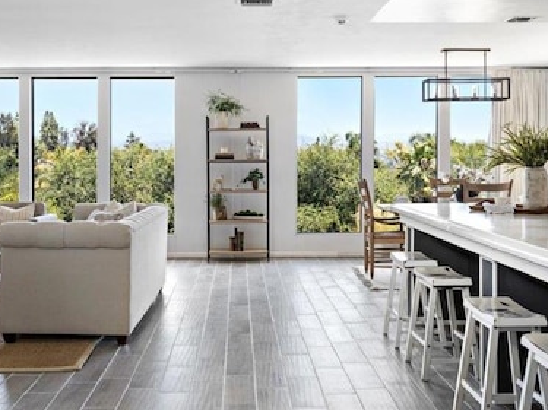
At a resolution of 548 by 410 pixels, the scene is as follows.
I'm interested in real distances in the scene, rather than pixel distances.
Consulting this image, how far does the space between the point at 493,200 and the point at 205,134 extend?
4704 millimetres

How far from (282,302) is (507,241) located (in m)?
3.35

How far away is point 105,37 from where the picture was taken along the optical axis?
22.5 ft

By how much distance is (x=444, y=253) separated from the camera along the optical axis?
517 cm

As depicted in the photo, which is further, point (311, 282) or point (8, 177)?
point (8, 177)

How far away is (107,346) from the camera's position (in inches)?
187

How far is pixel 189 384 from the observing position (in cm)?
395

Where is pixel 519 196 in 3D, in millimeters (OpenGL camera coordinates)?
(3349, 123, -9631)

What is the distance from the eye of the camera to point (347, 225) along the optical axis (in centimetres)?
953

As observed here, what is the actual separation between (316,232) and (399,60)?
8.30ft

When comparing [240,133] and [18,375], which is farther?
[240,133]

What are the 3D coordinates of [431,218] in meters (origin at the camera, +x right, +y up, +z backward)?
(0.98, -0.08, -4.38)

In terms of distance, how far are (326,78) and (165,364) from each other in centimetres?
600

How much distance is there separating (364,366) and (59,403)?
5.97ft

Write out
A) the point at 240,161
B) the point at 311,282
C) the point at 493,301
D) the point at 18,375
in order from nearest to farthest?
the point at 493,301 < the point at 18,375 < the point at 311,282 < the point at 240,161

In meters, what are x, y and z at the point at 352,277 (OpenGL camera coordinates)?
(0.86, -0.80, -7.65)

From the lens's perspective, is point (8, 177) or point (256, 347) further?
point (8, 177)

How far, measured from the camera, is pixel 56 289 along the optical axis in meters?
4.70

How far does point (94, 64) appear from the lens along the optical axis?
8.78 m

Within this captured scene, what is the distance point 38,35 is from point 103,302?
3.32 meters

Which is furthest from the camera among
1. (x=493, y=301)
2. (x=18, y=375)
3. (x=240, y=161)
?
(x=240, y=161)

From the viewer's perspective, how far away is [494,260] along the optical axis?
3.65 metres

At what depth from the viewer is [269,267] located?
332 inches
